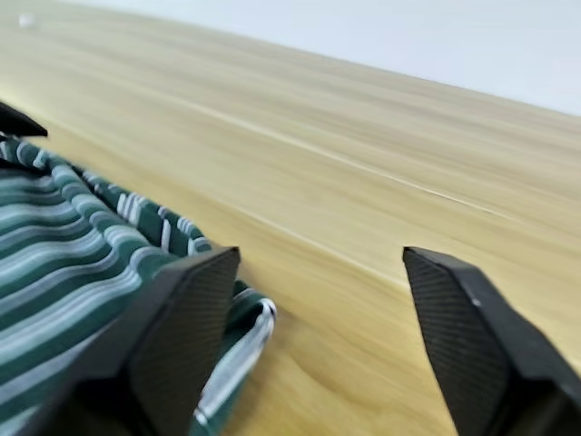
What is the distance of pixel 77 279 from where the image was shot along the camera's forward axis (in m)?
0.16

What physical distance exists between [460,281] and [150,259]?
160mm

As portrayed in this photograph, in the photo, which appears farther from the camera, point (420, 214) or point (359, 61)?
point (359, 61)

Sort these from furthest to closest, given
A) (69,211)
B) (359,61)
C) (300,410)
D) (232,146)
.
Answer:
(359,61), (232,146), (69,211), (300,410)

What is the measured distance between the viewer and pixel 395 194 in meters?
0.25

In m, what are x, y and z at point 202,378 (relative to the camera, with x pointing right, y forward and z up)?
(-0.026, 0.078, -0.041)

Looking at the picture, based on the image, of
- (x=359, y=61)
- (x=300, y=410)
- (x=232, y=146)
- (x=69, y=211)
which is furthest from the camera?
(x=359, y=61)

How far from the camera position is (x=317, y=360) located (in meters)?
0.14

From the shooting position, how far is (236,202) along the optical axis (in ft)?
0.75

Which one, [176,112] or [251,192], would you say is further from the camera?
[176,112]

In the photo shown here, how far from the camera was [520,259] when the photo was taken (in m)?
0.21

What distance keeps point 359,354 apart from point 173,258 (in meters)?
0.12

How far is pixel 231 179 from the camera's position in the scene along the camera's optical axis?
0.25m

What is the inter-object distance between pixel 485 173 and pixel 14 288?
0.38 meters

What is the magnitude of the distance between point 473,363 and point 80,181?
0.26m

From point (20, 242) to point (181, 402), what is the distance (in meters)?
0.17

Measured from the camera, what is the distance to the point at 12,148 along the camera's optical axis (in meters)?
0.21

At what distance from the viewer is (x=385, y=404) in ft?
0.44

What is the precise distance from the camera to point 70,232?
0.590ft

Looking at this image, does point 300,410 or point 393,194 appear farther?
point 393,194

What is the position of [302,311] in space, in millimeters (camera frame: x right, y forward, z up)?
(5, 164, -46)

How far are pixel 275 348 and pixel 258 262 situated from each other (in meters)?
0.06

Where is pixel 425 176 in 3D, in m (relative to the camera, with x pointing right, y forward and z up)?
(0.130, 0.276, 0.057)
